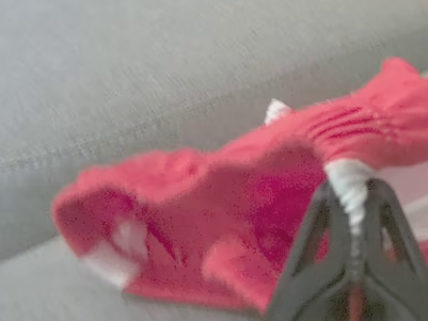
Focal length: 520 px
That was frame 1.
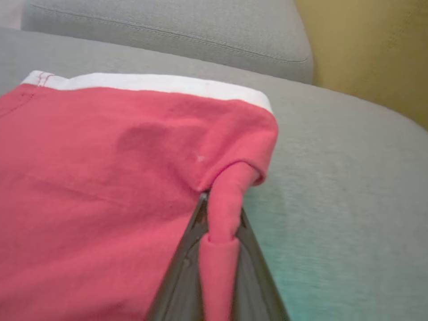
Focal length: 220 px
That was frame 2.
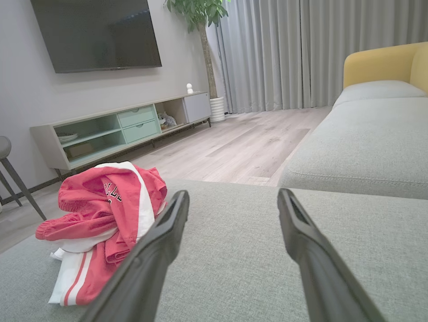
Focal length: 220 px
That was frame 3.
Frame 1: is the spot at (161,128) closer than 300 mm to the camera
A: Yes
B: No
B
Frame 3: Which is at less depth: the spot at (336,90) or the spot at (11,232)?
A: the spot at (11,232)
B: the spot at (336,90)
A
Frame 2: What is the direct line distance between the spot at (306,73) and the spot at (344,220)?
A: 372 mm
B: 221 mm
A
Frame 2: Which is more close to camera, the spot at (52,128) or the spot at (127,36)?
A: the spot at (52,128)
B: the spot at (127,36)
A
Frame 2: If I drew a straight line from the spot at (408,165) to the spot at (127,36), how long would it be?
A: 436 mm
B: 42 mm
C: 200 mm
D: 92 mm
A
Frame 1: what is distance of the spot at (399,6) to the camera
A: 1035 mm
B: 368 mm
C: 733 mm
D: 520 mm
D
